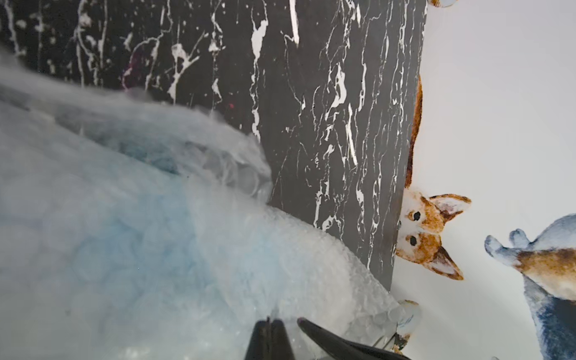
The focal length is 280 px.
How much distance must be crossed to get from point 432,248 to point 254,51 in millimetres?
517

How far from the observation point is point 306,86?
0.255 m

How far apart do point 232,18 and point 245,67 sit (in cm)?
3.0

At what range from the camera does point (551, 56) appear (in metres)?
0.461

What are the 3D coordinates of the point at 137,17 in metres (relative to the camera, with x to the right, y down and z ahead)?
(-0.078, -0.078, 0.138)

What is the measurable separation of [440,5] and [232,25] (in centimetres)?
53.3

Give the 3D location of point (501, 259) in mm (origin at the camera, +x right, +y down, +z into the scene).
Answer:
(358, 126, 502)

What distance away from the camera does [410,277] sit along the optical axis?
0.590 meters

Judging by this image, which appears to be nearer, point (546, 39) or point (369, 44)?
point (369, 44)

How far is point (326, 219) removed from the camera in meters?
0.315

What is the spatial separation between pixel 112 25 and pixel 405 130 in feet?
1.458

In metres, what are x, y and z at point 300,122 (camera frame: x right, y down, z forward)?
(0.010, -0.049, 0.256)

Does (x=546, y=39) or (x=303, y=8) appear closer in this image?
(x=303, y=8)

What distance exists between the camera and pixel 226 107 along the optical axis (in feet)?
0.621

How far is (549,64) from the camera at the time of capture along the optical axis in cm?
46.3

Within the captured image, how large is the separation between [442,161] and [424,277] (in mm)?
215

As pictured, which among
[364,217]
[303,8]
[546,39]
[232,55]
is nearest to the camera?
[232,55]

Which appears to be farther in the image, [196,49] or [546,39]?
[546,39]

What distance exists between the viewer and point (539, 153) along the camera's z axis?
1.544 feet

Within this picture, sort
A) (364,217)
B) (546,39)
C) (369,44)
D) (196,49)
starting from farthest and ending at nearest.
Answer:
(546,39)
(364,217)
(369,44)
(196,49)

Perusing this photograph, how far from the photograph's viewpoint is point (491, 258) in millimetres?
509

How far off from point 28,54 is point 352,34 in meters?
0.282

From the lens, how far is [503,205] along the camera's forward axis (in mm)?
499
